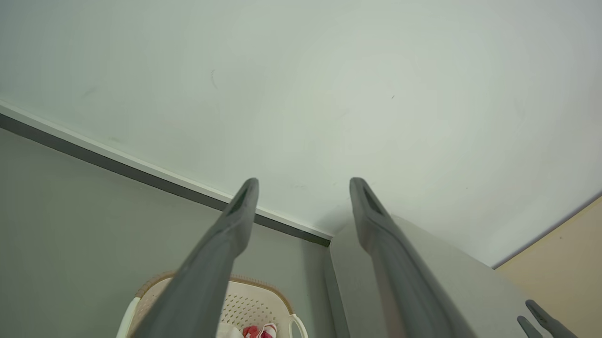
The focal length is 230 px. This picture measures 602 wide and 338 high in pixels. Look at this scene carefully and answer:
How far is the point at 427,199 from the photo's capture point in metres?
0.874

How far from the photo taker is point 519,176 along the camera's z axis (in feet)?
2.948

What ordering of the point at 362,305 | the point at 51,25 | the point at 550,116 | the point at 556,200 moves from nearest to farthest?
1. the point at 51,25
2. the point at 362,305
3. the point at 550,116
4. the point at 556,200

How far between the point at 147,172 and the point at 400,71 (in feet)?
2.286

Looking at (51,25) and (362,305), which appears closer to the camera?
(51,25)

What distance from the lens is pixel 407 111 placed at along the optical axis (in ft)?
2.113

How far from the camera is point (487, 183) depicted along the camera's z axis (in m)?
0.875

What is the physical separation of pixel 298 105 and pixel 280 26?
17.9cm

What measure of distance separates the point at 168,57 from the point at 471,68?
2.393ft

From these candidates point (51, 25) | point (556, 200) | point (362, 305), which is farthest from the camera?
point (556, 200)

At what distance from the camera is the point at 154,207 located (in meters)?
0.610

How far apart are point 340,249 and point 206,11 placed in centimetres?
67.2

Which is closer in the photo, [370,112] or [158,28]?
[158,28]

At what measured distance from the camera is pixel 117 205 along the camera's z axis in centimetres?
55.0

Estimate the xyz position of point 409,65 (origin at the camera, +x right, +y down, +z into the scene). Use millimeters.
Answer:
(270, -239, 563)

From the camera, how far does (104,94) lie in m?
0.459

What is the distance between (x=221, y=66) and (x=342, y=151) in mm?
396

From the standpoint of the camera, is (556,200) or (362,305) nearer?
(362,305)

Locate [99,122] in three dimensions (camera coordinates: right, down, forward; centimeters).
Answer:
(-43.7, -8.9, 49.4)

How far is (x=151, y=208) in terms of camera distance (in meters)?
0.601

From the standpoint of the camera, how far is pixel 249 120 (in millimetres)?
566

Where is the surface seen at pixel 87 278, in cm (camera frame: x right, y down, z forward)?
(-39.7, 21.8, 41.5)

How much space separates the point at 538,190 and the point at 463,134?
62.2cm
